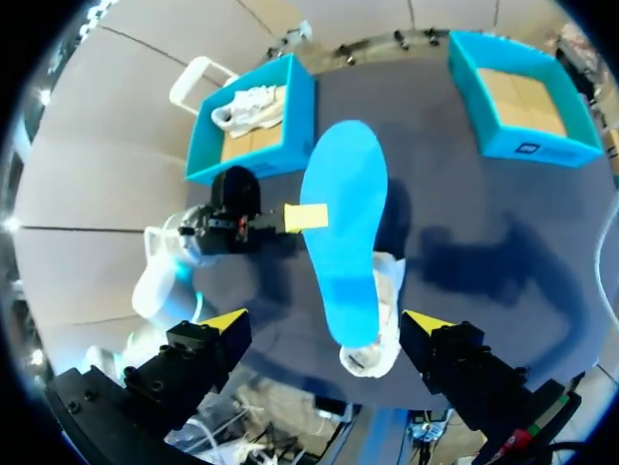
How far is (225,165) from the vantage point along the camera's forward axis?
467 millimetres

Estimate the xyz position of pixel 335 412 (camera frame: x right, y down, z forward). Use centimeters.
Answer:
(12.4, 103.3, 87.0)

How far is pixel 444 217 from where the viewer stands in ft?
1.222

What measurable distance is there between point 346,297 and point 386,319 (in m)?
0.176

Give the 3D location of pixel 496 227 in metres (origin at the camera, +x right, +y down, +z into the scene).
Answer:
(0.395, -0.015, 0.313)

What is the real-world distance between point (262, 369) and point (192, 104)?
6.200 ft

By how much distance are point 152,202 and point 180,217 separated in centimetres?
138.8

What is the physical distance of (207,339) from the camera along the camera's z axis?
69mm

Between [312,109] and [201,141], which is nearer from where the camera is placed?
[312,109]

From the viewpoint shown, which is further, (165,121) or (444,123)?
(165,121)

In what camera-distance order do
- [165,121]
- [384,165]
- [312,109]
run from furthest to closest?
[165,121]
[312,109]
[384,165]

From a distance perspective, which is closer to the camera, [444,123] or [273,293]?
[444,123]

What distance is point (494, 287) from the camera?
0.307 m

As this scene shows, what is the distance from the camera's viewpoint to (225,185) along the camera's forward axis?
0.772ft

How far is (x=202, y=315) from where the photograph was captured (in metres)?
0.298

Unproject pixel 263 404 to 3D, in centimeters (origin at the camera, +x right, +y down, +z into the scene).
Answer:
(-51.3, 174.2, 157.4)

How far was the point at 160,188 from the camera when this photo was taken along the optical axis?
4.367ft

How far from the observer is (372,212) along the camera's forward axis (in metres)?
0.186

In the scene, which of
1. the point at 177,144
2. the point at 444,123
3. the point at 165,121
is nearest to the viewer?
the point at 444,123

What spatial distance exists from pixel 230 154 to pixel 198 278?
47.6 centimetres

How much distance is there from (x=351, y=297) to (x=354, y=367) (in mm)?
175

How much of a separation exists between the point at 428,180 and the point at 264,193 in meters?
0.424

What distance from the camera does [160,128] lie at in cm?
123.8
